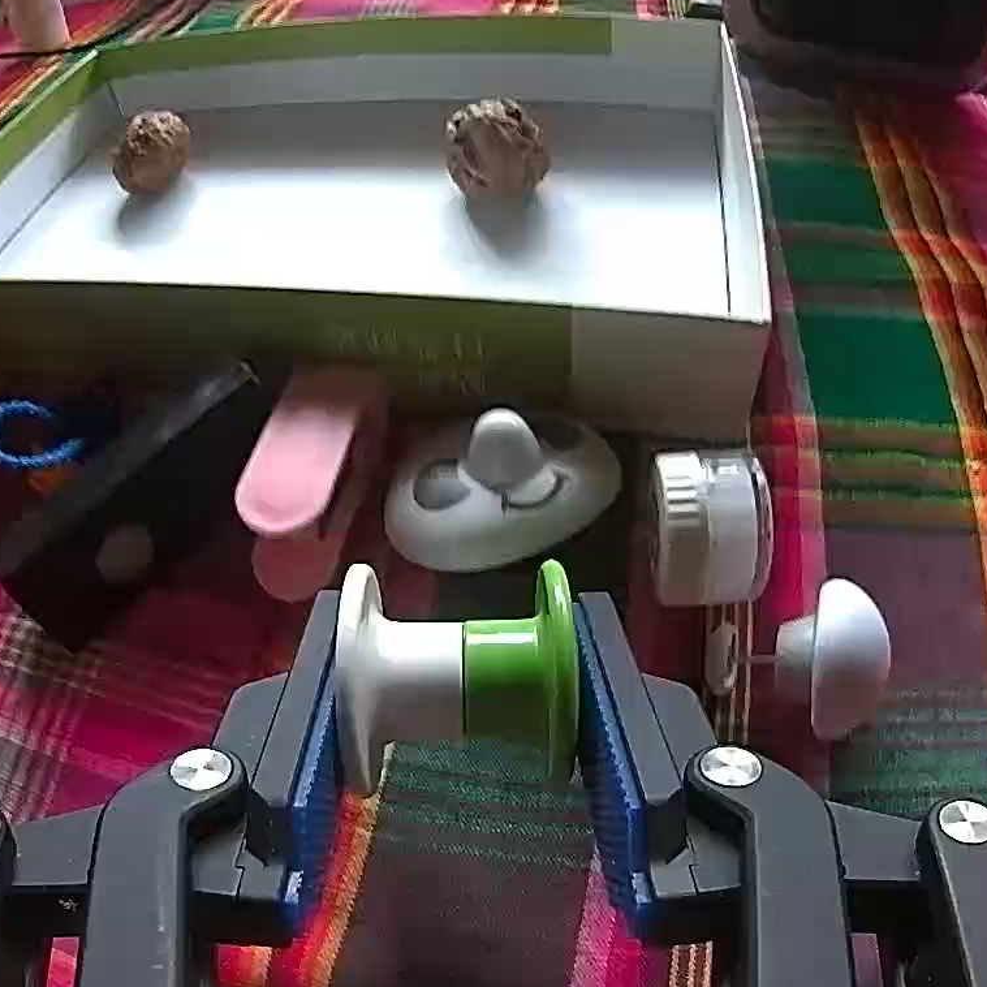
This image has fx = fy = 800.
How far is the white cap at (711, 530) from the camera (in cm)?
13.6
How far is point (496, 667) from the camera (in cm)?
10.0
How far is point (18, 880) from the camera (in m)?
0.06
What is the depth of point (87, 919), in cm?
5.4
